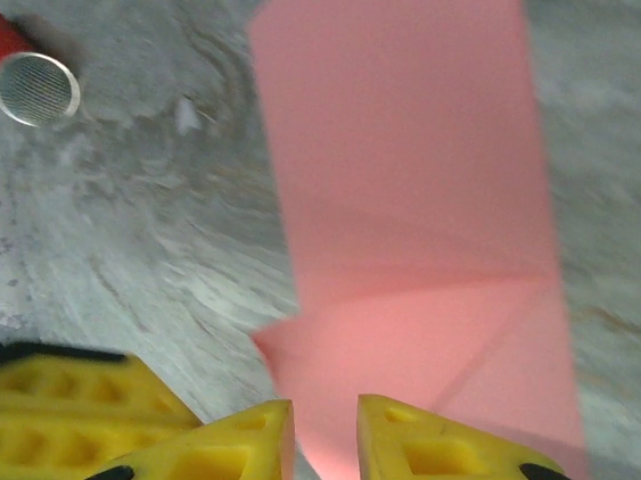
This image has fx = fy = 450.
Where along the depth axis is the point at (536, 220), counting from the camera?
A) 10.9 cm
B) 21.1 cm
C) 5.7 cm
A)
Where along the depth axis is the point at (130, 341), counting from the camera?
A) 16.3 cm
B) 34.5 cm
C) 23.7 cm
B)
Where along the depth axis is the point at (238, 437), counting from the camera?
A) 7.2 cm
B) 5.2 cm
A)
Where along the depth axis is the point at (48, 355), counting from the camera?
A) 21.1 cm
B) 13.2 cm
B)
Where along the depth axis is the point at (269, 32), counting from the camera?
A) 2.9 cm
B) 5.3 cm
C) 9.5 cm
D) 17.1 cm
D)
